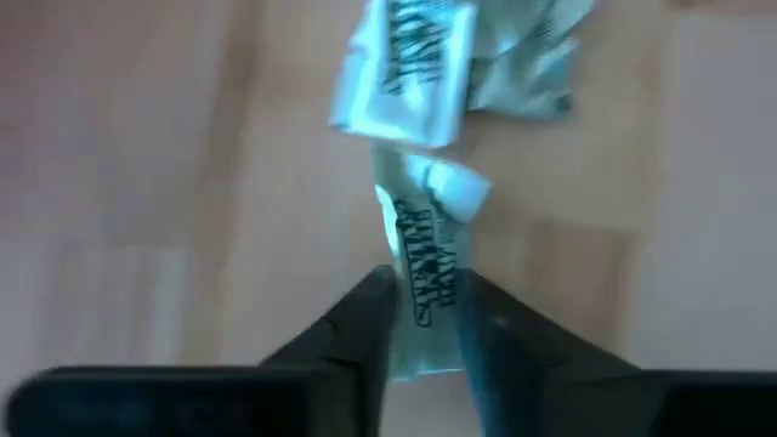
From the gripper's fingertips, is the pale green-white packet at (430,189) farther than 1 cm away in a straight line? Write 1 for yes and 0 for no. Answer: 1
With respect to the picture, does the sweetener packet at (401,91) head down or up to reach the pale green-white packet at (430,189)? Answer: down
